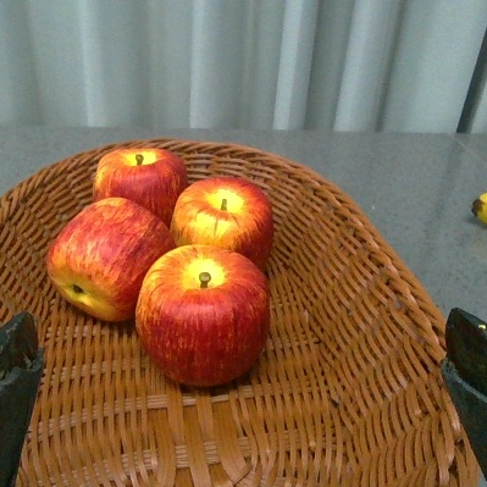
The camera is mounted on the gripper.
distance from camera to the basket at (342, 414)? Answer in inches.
It's 9.4 in away.
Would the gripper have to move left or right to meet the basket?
Confirmed: right.
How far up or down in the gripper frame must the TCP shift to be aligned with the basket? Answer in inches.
It's 5.4 in down.
